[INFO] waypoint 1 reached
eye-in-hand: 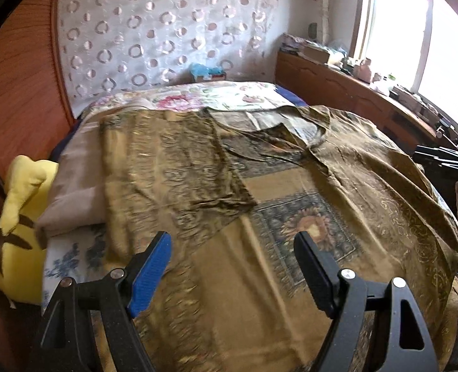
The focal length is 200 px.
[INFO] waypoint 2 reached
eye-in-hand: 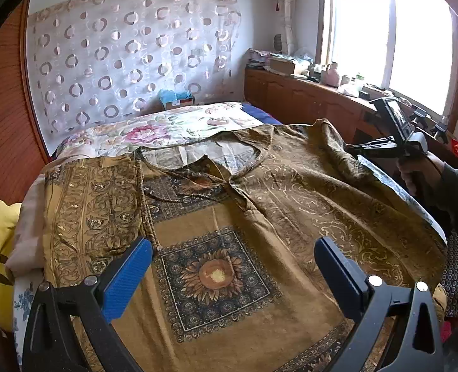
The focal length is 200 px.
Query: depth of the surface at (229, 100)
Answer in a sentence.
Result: The surface at (229, 100) is at a depth of 2.046 meters.
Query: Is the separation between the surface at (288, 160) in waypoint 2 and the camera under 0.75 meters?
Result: yep
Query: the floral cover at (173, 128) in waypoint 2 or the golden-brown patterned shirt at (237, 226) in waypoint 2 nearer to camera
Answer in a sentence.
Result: Comparing the floral cover at (173, 128) in waypoint 2 with the golden-brown patterned shirt at (237, 226) in waypoint 2, the nearer to the camera is the golden-brown patterned shirt.
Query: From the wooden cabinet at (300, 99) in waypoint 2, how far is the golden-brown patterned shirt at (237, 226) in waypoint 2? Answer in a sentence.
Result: Measured point to point, the wooden cabinet at (300, 99) in waypoint 2 and the golden-brown patterned shirt at (237, 226) in waypoint 2 are 1.586 meters apart.
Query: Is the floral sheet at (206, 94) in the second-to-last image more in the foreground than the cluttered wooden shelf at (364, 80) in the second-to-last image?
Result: yep
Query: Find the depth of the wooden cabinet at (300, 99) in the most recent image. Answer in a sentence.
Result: Judging by eye, the wooden cabinet at (300, 99) in the most recent image is 1.463 meters from the camera.
